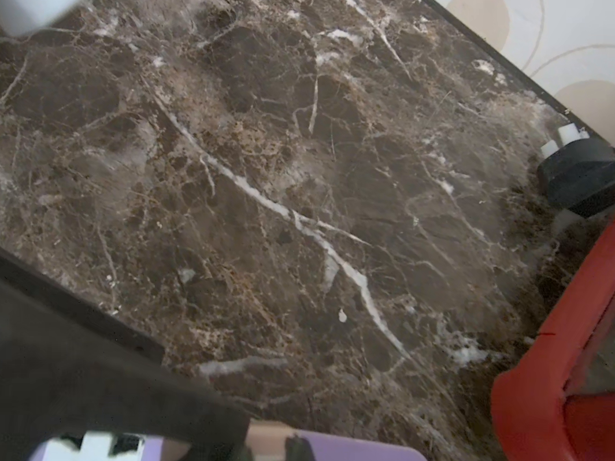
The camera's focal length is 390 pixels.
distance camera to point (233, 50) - 26.4 centimetres
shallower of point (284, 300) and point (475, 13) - Point (284, 300)
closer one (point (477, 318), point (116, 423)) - Point (116, 423)
